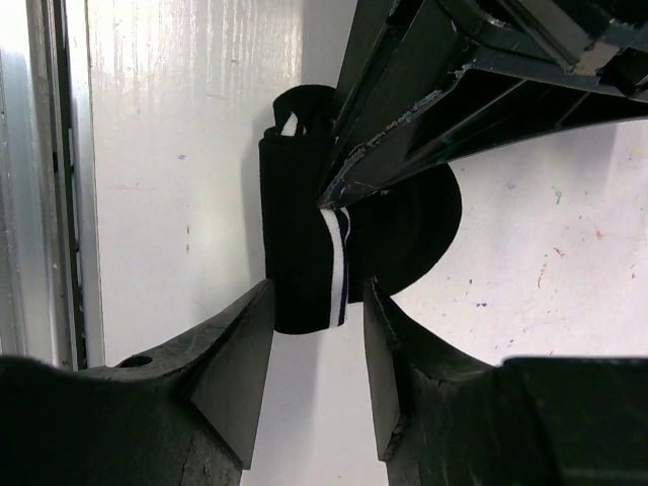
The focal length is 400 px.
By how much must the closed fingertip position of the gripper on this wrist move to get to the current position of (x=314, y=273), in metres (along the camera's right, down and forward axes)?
(-0.002, -0.005, 0.008)

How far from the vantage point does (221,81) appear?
0.496ft

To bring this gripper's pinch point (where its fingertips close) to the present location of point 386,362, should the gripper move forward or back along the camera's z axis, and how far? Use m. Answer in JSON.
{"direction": "back", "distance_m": 0.064}

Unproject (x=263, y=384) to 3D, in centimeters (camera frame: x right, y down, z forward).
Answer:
(-2.3, 4.7, 13.1)

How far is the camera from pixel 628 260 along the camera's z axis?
229mm

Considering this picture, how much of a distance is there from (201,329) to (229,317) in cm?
1.0

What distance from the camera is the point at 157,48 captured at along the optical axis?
0.14 m

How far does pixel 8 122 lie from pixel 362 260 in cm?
14.0

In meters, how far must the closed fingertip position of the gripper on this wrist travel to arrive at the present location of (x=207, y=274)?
0.05

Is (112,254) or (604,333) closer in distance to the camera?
(112,254)

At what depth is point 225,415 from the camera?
8.5 cm

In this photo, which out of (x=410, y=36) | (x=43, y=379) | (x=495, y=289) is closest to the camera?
(x=43, y=379)

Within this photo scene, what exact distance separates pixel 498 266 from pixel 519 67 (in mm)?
133

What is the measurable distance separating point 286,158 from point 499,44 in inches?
3.14

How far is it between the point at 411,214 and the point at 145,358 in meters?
0.13

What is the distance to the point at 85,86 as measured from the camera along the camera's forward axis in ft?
0.46

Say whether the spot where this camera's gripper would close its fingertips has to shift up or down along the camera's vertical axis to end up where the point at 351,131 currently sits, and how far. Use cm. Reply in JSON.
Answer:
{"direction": "up", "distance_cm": 5.3}

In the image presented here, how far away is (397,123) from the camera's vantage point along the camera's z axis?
10.6 cm

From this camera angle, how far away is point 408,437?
0.06 metres

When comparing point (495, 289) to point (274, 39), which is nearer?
point (274, 39)

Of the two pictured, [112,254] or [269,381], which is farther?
[269,381]

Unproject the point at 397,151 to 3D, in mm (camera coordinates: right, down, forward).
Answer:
(21, -30, 131)

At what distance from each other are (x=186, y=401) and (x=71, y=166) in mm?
122

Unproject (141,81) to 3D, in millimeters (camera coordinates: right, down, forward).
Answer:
(-70, -58, 144)

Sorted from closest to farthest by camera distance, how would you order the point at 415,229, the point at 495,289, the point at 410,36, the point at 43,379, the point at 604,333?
the point at 43,379 < the point at 410,36 < the point at 415,229 < the point at 495,289 < the point at 604,333

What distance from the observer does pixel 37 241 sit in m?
0.15

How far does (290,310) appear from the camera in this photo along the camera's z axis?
0.16 m
